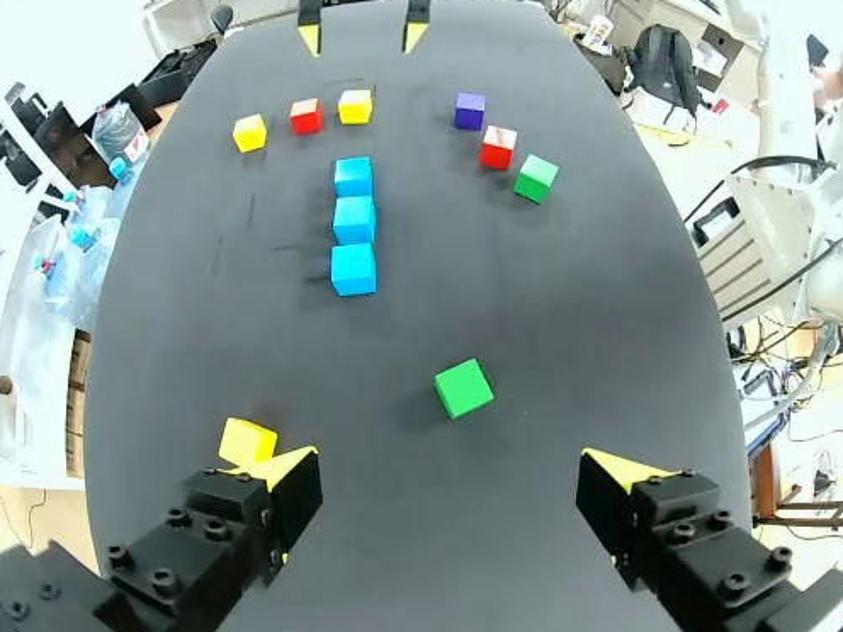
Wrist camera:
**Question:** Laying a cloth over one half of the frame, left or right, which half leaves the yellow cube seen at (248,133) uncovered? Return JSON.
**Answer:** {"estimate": "right"}

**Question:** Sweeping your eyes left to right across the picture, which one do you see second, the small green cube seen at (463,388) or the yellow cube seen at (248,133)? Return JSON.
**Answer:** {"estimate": "the small green cube"}

